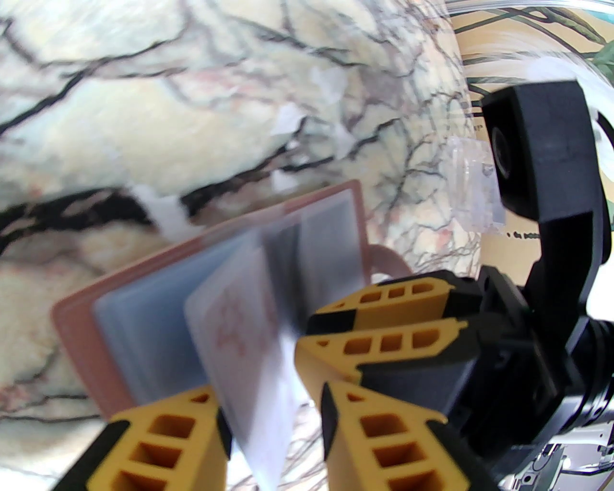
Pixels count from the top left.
> Along the viewing direction, how far away is the surface at [187, 296]?
about 0.096 m
> Estimate how far from the lens the surface at [312, 277] is.
about 0.151 m
> please estimate depth for the surface at [354, 395]
about 0.078 m
